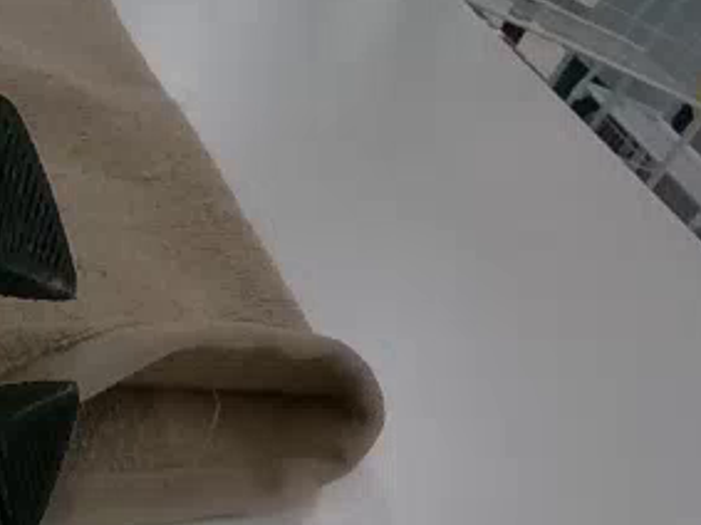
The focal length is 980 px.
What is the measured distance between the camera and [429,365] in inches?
13.68

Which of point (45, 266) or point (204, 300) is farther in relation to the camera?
point (204, 300)

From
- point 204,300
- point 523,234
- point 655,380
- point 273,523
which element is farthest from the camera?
point 523,234

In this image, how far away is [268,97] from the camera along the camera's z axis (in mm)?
477

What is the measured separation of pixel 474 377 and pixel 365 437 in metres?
0.086

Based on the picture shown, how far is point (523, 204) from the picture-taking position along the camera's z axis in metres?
0.519

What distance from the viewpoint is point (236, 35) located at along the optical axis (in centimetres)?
52.5

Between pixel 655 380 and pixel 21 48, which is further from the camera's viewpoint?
pixel 655 380

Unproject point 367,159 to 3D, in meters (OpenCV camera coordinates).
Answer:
(0.009, -0.048, 0.472)

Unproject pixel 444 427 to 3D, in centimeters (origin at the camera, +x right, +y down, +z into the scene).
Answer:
(3.1, 5.5, 32.0)

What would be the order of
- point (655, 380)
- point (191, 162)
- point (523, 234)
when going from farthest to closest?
1. point (523, 234)
2. point (655, 380)
3. point (191, 162)

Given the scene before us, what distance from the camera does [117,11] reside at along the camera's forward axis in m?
0.478

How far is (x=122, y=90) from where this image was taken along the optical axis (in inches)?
14.66

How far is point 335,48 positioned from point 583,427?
30.3 cm

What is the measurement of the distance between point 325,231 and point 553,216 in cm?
17.9

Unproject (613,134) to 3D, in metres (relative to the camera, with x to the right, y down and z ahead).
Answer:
(0.653, -0.315, 2.421)

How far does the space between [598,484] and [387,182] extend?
18.5 centimetres

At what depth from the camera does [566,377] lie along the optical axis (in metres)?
0.387

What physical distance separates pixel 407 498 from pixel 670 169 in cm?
206.1

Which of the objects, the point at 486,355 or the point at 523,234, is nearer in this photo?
the point at 486,355

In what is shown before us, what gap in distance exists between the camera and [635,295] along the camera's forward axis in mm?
489

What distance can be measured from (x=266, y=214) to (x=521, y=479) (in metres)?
0.144

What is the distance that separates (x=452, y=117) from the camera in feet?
1.901
